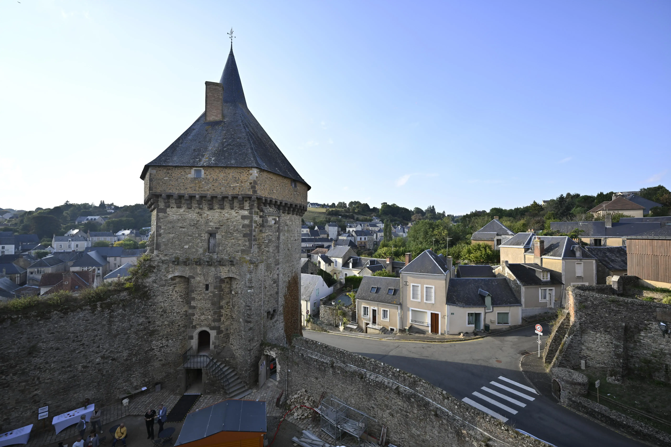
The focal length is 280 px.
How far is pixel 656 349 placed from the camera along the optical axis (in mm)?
10953

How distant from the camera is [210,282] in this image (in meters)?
11.7

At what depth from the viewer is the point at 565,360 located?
12.3 m

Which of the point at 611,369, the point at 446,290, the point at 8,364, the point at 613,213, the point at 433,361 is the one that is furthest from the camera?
the point at 613,213

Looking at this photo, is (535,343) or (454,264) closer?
(535,343)

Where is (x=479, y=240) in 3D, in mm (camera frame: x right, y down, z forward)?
(20863, 2471, 41281)

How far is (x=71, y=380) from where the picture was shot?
9773 millimetres

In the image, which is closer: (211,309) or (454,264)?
(211,309)

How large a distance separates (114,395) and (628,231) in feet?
157

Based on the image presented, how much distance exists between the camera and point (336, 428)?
9.13 metres

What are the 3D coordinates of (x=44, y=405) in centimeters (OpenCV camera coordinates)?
(-956, 599, 934)

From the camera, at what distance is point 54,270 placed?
45250mm

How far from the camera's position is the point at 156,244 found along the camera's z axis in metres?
11.4

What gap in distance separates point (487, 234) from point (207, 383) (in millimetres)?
40270

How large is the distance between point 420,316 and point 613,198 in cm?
5629

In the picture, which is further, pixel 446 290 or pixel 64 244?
pixel 64 244

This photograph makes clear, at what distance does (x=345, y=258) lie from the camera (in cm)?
4722

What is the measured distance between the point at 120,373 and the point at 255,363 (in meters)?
4.93

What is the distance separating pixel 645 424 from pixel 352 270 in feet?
117

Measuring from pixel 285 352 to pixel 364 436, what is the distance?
411 centimetres

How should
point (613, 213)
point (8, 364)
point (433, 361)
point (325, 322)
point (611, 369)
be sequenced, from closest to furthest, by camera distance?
point (8, 364), point (611, 369), point (433, 361), point (325, 322), point (613, 213)

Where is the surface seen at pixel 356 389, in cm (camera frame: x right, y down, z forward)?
(72, 560, 961)

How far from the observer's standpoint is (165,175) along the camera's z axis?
1143cm
